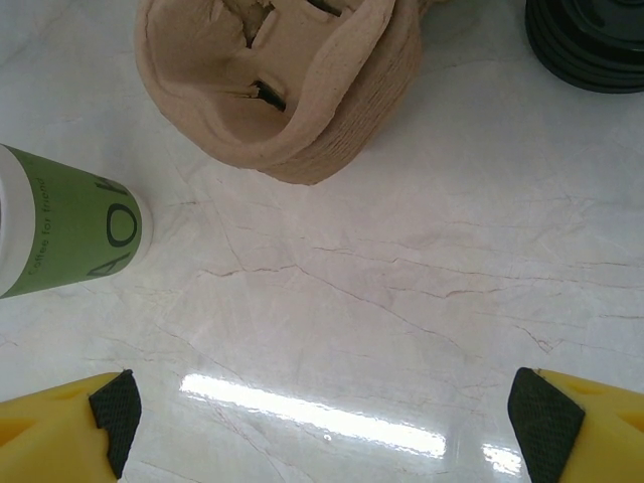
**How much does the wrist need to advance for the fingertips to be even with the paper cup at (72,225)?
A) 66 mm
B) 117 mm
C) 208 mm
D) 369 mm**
B

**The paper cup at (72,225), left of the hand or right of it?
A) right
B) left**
B

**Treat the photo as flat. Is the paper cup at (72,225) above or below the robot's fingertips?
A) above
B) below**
A

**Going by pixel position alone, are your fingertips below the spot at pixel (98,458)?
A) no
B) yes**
A

